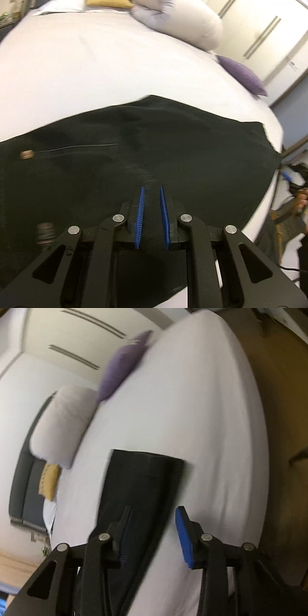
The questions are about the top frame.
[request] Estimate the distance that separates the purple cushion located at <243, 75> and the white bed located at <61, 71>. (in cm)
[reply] ~103.1 cm
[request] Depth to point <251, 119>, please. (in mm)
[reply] ~525 mm
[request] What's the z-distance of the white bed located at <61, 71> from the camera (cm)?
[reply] ~22.9 cm
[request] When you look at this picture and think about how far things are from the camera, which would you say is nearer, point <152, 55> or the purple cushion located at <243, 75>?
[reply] Point <152, 55>
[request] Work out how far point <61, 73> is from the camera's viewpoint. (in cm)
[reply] ~22.6 cm
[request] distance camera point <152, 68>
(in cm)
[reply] ~36.8 cm
